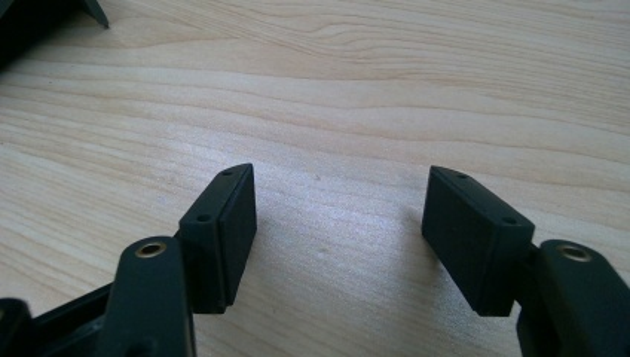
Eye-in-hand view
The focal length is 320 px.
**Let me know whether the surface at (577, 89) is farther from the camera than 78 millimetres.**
Yes

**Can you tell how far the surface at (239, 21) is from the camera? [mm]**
159 millimetres

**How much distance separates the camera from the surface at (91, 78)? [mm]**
139 millimetres

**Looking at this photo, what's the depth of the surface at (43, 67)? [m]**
0.142 metres

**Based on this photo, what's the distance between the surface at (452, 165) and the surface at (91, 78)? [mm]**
154 millimetres

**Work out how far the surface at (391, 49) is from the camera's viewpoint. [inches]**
5.8 inches

